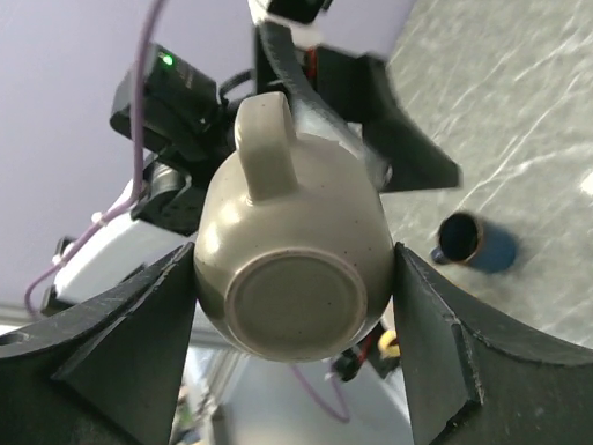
Prompt: in the picture how much farther away point (377,23) is than point (475,104)
No need to be exact.
Response: 19 cm more distance.

Prompt: in the picture how much farther away the cup at (290,253) is than point (540,336)
No need to be exact.
Response: 4 cm more distance.

Prompt: in the picture how much farther away point (407,193) is than point (409,148)
No need to be exact.
Response: 43 cm more distance.

Prompt: in the picture how much farther away point (412,36) is than point (175,350)
No need to be exact.
Response: 69 cm more distance.

Prompt: How far would I have to move to get from the cup at (290,253) to point (412,36) in a straight line? No need to be exact.
Response: They're about 81 cm apart.

Prompt: Tell me how far it is between point (377,23) and point (540,336). No need to be exact.
Response: My estimate is 87 cm.

